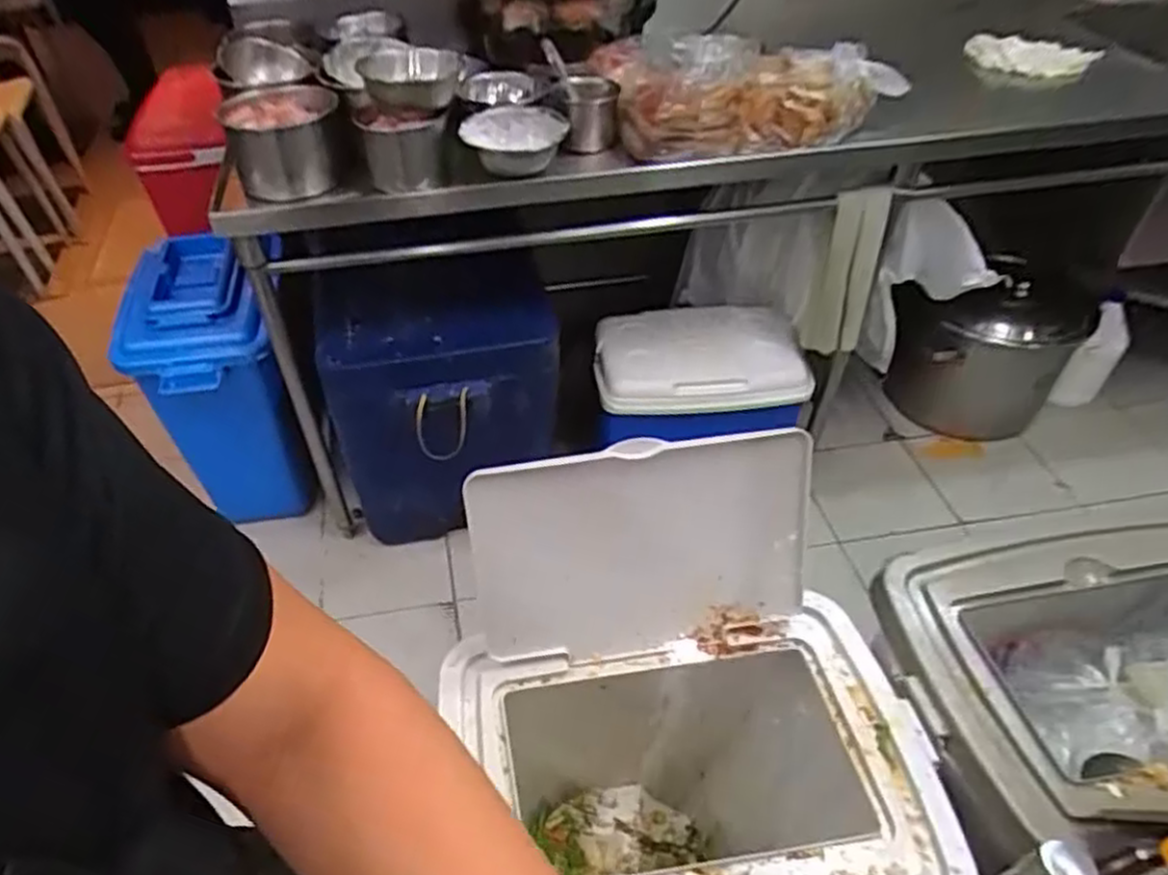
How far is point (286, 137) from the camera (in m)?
1.23
